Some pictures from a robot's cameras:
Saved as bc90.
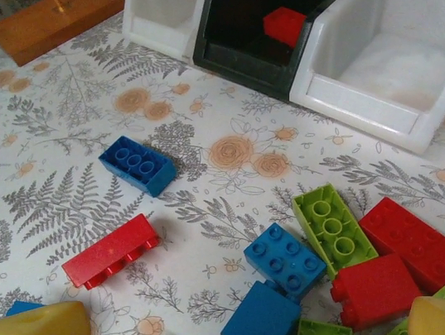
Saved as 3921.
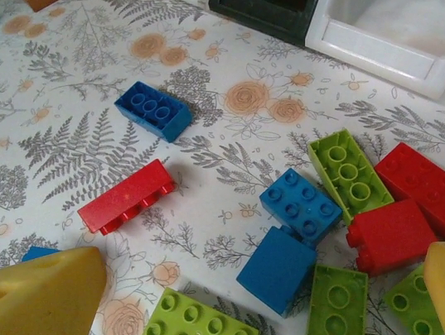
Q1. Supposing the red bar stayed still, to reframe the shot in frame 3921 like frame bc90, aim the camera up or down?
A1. up

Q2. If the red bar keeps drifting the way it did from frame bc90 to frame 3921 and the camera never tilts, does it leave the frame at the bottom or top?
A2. top

